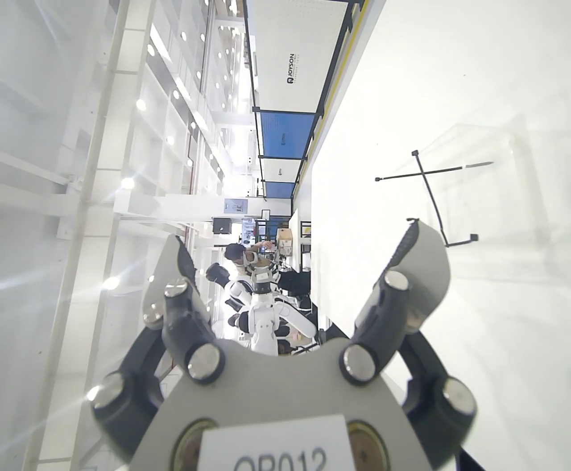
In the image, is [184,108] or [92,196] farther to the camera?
[184,108]

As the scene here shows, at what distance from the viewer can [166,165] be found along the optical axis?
182.33 inches

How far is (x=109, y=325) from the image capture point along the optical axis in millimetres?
3799

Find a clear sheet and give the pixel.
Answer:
(495, 210)

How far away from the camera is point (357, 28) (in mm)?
1875

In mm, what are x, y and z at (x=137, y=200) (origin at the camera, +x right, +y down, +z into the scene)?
(-2788, -450, 3645)

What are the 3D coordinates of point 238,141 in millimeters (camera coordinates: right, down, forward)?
(-1380, -2329, 5562)

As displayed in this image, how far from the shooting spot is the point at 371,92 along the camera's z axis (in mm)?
368

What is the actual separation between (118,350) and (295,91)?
5.910m

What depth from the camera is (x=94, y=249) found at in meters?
3.224

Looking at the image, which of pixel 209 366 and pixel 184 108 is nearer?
pixel 209 366

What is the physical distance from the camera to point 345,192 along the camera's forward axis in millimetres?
488

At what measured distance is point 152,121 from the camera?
4.116m

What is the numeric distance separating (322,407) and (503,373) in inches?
7.27

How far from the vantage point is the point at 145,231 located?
424.4 centimetres

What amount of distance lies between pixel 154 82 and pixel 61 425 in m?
6.113

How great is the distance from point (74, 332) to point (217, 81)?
580.0 centimetres

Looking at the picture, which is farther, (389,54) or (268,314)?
(268,314)
